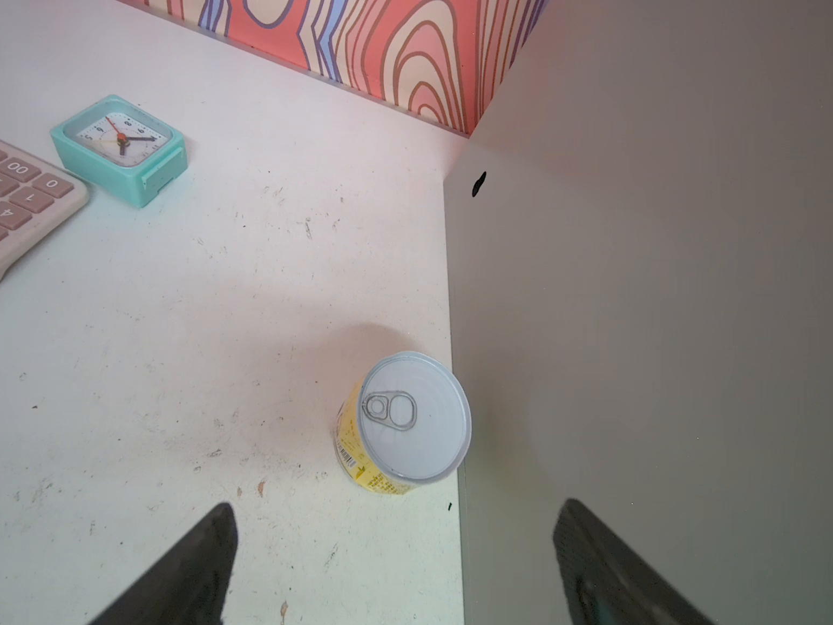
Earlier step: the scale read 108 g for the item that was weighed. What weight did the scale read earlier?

108 g.

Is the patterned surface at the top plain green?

No, it's mostly red or coral with wavy lines.

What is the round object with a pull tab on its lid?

A can.

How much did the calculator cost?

The photo can't show that.

How far off is the teal clock at <121, 148> from the hand's fingertips? Roughly is fine.

My estimate: 0.31 m.

